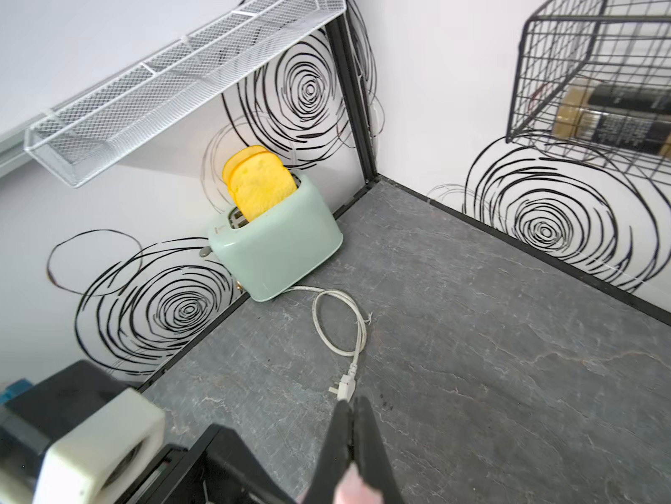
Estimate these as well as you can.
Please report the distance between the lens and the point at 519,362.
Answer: around 39.9 cm
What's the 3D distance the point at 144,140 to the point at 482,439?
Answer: around 56.4 cm
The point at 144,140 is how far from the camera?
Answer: around 36.5 cm
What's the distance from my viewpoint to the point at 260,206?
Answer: around 51.7 cm
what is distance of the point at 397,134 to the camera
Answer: around 64.8 cm
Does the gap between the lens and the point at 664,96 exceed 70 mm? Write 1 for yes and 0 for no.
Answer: 1
